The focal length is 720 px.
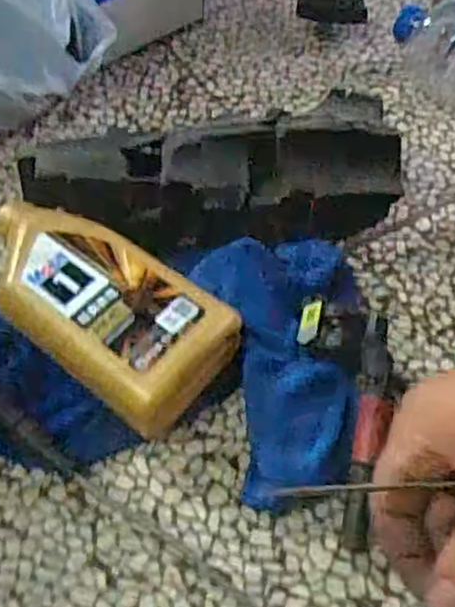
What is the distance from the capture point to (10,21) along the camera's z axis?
638 mm

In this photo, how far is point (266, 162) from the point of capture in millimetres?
610

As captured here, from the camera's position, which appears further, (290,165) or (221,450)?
(290,165)

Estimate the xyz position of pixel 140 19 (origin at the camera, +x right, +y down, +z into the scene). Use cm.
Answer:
(-11.1, -36.2, 88.6)

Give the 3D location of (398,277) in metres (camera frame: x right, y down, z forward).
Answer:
(0.149, -0.024, 0.635)

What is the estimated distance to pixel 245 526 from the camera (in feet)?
1.674

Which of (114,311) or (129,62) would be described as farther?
(129,62)

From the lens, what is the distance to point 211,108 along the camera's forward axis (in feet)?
2.490

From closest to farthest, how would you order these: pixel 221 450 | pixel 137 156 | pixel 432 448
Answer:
1. pixel 432 448
2. pixel 221 450
3. pixel 137 156

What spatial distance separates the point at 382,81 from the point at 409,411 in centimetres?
59.8

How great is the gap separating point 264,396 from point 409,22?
474mm

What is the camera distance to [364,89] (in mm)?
794

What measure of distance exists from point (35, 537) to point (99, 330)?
147 millimetres

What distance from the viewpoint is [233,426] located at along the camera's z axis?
55.1cm

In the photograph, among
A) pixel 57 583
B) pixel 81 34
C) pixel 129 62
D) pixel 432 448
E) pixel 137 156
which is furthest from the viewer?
pixel 129 62

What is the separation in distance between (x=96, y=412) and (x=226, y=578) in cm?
14.7

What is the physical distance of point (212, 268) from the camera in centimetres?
57.0

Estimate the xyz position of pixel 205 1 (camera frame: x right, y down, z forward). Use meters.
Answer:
(-0.027, -0.375, 0.867)

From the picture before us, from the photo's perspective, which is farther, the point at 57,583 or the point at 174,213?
the point at 174,213

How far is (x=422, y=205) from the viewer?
2.243ft

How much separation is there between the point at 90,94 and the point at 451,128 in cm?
38.8

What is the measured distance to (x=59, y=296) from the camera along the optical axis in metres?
0.531

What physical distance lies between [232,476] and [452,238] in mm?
306
